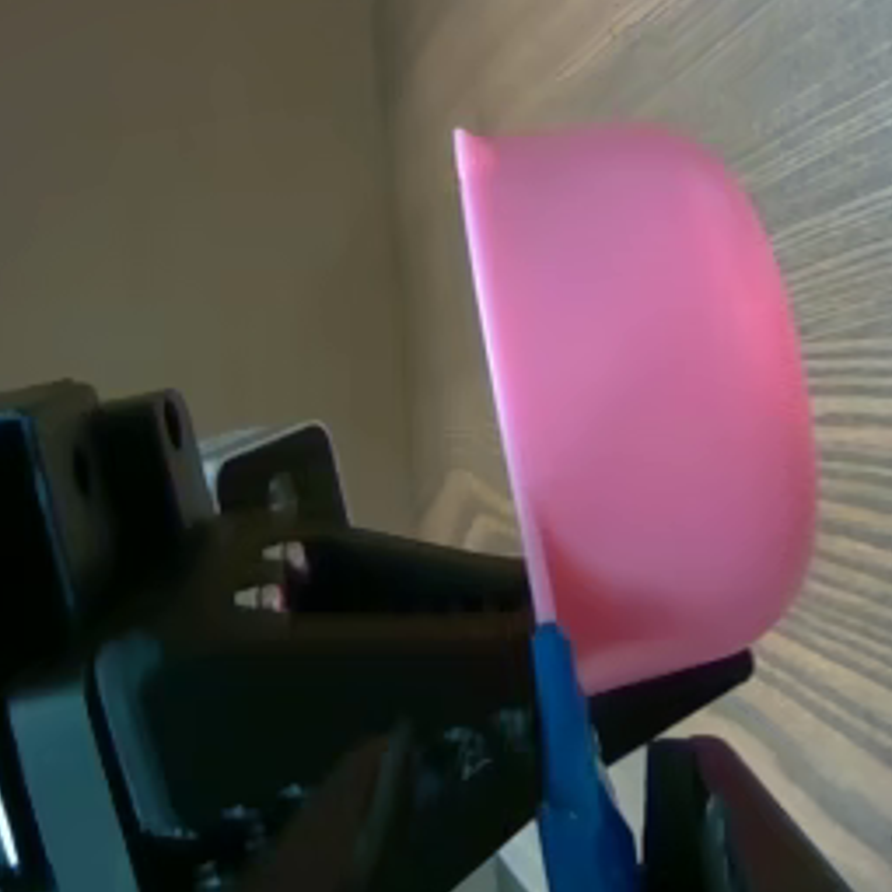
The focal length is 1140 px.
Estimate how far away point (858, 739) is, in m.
0.313
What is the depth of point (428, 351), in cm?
77.5
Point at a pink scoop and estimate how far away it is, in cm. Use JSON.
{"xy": [652, 407], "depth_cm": 12.3}
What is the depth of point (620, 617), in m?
0.127
